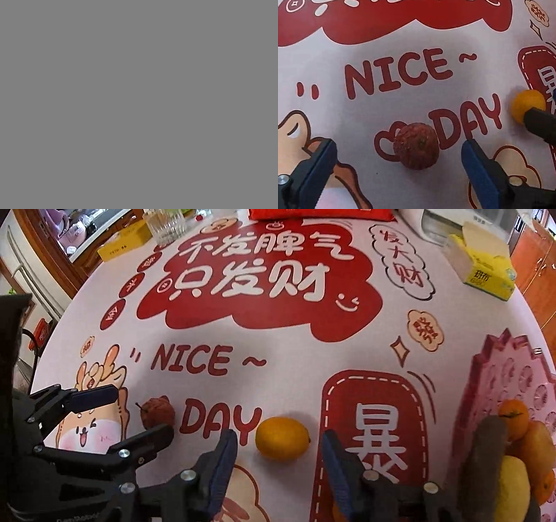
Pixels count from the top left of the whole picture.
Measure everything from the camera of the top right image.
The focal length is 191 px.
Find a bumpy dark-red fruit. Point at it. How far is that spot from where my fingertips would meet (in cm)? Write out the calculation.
Where the fingertips would meet: at (396, 141), depth ≈ 13.1 cm
Bumpy dark-red fruit: at (416, 146), depth ≈ 11.3 cm
Ahead = object depth - fingertip depth = 11.3 - 13.1 = -1.8 cm
Right of the fingertips ≈ 1.2 cm
Down from the fingertips ≈ -0.1 cm
Total distance = √(ahead² + right² + down²) = √((-1.8)² + 1.2² + (-0.1)²) = 2.2 cm
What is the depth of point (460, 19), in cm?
19.1
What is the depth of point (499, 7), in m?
0.208
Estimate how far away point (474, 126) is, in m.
0.147
